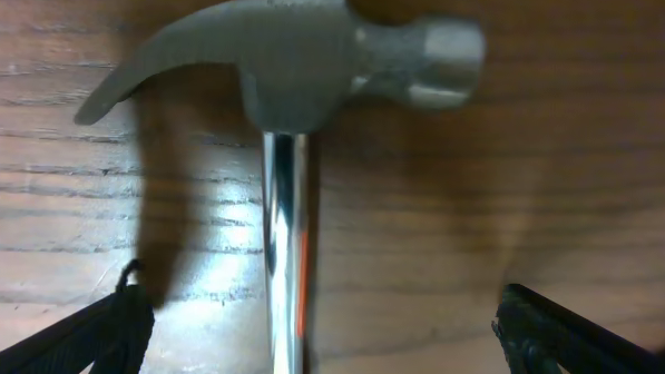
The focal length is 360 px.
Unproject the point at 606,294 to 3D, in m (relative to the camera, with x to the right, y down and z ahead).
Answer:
(0.076, 0.030, 0.103)

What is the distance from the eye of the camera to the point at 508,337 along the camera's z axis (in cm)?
9.2

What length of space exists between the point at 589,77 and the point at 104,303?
0.114 metres

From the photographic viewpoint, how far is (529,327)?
0.083 meters

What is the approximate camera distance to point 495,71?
0.242ft

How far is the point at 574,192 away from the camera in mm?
87

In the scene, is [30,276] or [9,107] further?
[30,276]

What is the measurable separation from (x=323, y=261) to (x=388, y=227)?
1.9 cm

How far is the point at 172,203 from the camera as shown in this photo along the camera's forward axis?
8.5 centimetres

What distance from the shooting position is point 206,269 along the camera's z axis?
0.095m

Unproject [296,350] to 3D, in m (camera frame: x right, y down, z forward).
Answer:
(-0.010, 0.045, 0.101)

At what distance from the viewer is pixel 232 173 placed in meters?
0.082

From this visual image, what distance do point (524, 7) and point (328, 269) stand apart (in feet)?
0.238

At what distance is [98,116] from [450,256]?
0.292 feet

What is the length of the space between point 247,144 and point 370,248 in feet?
0.132

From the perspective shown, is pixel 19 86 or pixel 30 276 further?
pixel 30 276

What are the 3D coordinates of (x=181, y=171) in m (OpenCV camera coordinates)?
(-0.035, -0.003, 0.081)

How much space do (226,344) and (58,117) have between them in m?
0.075

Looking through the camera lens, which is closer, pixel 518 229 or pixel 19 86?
pixel 19 86

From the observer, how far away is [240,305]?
10.1 cm

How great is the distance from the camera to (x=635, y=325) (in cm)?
10.9
